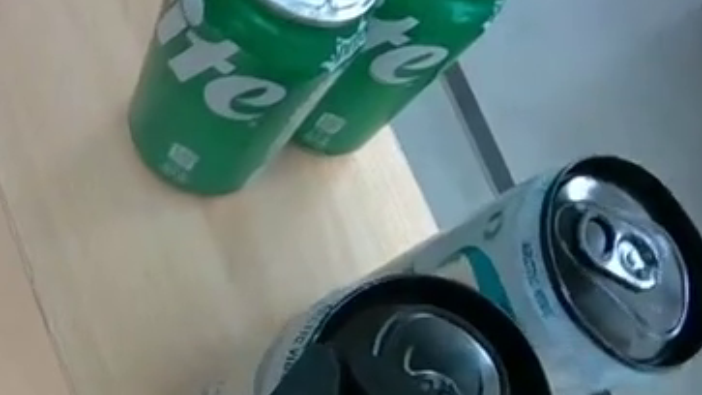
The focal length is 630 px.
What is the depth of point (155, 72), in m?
0.23
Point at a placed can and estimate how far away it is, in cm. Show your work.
Location: (579, 250)
Opposite edges: (503, 196), (618, 384)
Size in the image = √((618 − 503)² + (384 − 196)²) = 220 px
Actual size ≈ 5.1 cm
Distance from the camera = focal length × actual size ÷ size in the image = 630 × 5.1 ÷ 220 = 14.6 cm
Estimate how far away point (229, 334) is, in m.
0.27
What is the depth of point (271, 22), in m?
0.18
